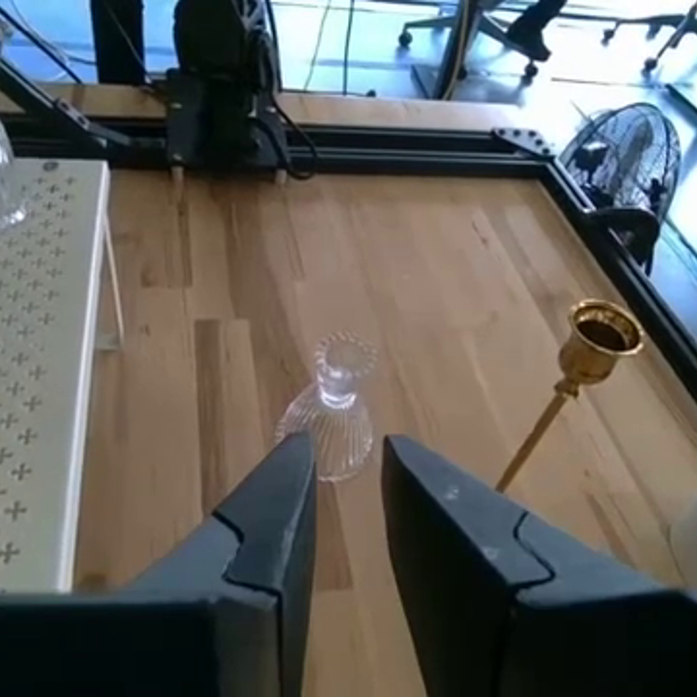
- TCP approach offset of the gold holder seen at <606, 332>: 169 millimeters
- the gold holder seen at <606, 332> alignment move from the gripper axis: right: 127 millimeters and down: 34 millimeters
